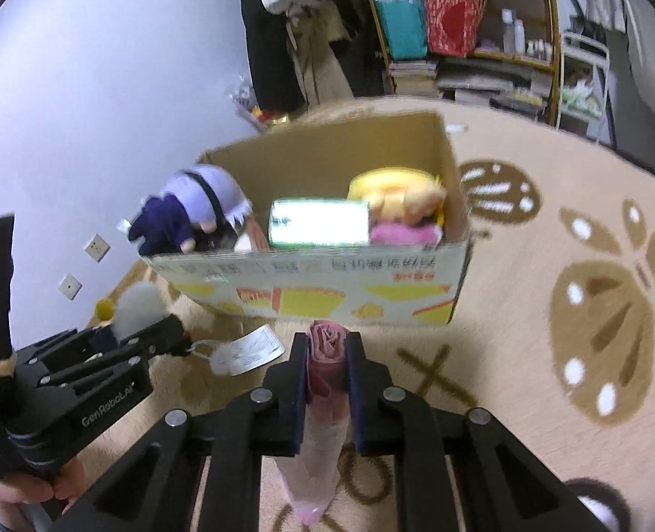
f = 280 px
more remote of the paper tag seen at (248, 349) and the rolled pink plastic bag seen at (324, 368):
paper tag
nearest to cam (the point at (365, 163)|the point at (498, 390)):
point at (498, 390)
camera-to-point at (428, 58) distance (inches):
31
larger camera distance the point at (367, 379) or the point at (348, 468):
point at (348, 468)
